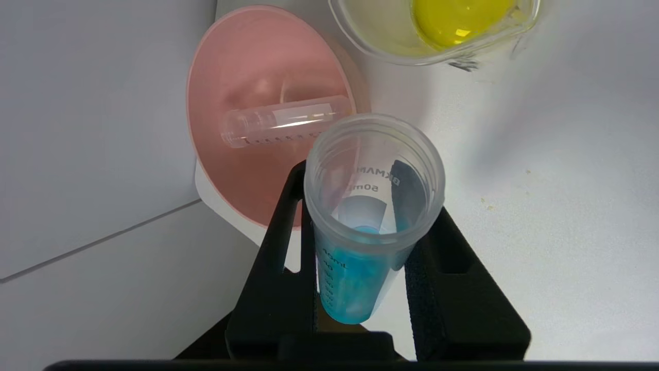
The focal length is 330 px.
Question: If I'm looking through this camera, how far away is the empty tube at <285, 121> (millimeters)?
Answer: Roughly 249 millimeters

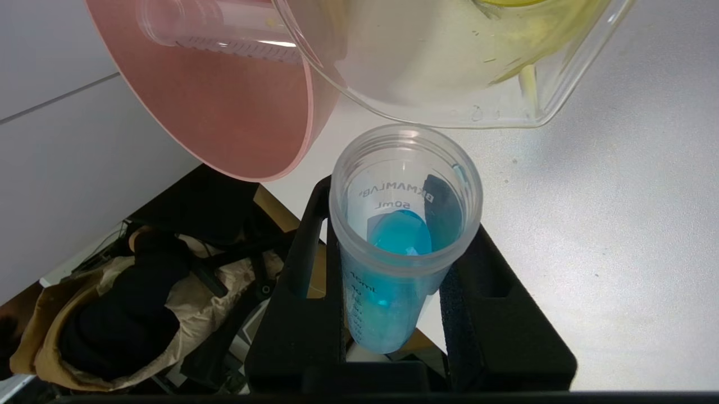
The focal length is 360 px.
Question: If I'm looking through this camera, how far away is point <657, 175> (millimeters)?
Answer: Roughly 168 millimeters

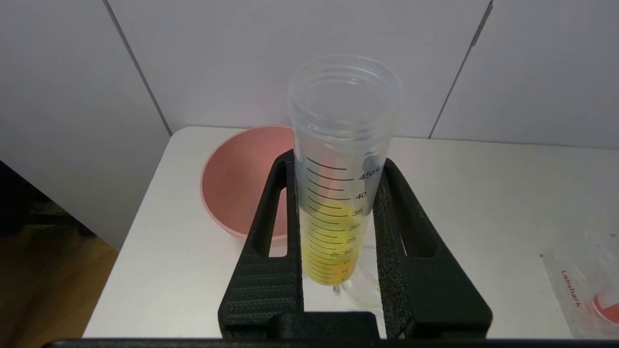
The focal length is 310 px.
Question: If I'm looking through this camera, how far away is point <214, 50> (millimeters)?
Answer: Roughly 367 millimeters

